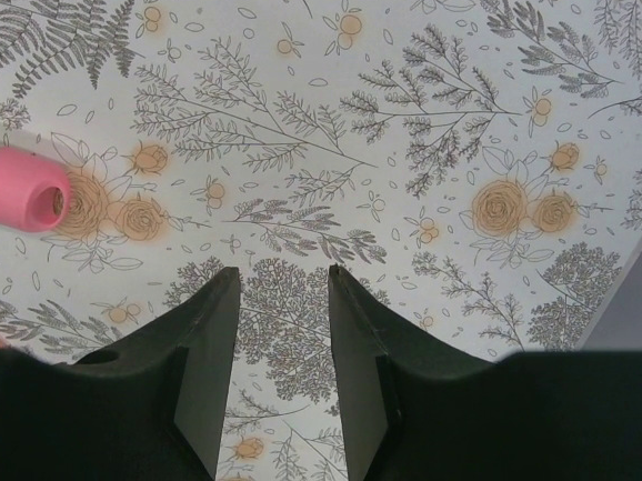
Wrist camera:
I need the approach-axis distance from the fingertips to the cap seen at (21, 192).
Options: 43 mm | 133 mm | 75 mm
75 mm
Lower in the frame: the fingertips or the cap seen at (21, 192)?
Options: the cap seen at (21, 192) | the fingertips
the fingertips
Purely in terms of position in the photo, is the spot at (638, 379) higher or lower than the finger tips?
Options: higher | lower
lower
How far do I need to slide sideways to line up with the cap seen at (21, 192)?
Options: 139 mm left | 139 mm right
139 mm left
